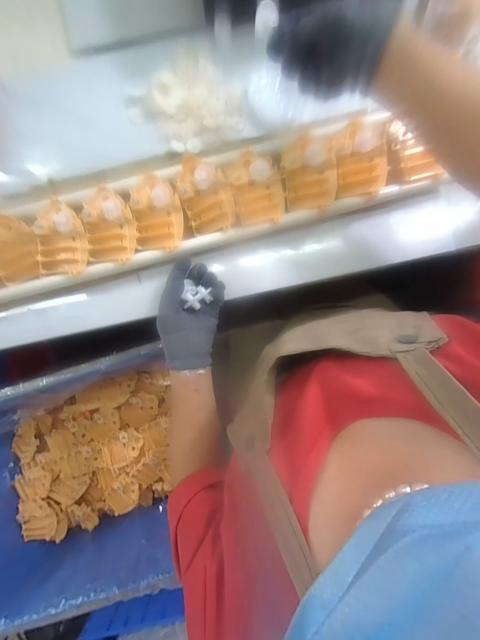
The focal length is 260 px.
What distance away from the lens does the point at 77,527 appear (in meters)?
0.653

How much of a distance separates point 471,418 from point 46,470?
2.706 feet

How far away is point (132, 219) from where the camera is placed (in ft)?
1.181

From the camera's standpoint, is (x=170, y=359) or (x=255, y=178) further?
(x=255, y=178)

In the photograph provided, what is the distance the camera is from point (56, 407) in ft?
2.157

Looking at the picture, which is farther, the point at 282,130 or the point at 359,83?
the point at 282,130

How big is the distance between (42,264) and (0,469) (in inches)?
22.00

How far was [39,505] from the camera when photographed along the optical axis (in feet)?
1.997

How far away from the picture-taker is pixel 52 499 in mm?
620

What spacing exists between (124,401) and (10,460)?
303 mm

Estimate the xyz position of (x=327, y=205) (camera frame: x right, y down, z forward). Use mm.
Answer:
(122, -159, 362)

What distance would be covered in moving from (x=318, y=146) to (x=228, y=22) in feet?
0.743

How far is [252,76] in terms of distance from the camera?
1.221 feet

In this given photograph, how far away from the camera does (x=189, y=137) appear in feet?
1.261

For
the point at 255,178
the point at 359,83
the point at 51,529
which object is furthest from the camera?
the point at 51,529

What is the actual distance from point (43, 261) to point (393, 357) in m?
0.444

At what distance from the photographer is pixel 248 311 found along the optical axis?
574 millimetres

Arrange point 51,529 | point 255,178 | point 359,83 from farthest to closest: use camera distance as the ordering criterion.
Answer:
point 51,529 > point 255,178 > point 359,83

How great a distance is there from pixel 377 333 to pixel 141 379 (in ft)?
1.821

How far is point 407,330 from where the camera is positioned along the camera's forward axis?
8.98 inches

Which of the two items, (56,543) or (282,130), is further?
(56,543)

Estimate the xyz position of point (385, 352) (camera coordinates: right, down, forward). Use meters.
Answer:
(0.118, 0.026, 0.210)

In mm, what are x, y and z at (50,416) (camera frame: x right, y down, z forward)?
(-479, 243, 655)
